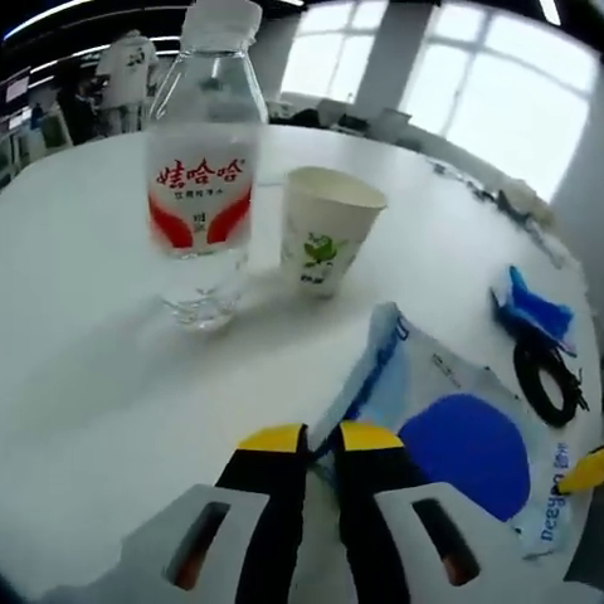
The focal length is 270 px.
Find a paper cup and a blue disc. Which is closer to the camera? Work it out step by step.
Paper cup: pixel (331, 208), depth ≈ 14.6 cm
Blue disc: pixel (463, 443), depth ≈ 12.5 cm
Depths: 12.5 < 14.6
Closer to the camera: blue disc
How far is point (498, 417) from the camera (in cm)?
13.8
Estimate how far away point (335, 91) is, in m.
2.572
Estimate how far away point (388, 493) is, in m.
0.059
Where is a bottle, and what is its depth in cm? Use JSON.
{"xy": [208, 110], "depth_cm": 7.3}
